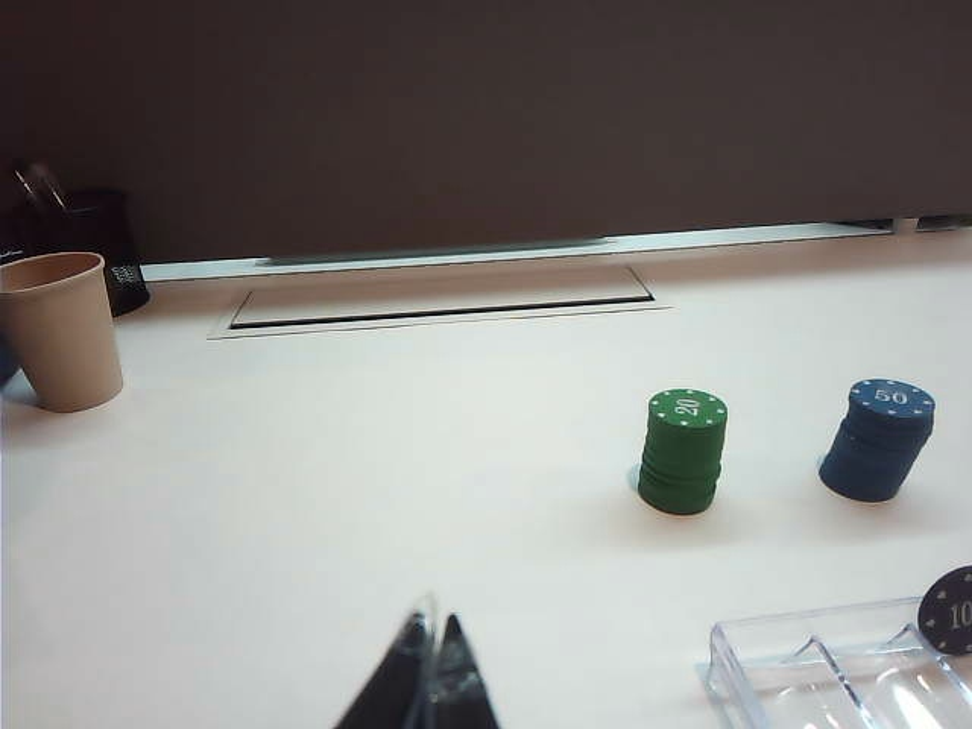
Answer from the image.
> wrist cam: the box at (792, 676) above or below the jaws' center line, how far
15.4 centimeters down
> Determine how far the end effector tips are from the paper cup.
44.0 centimeters
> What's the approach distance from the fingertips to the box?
11.2 centimeters
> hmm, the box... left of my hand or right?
Right
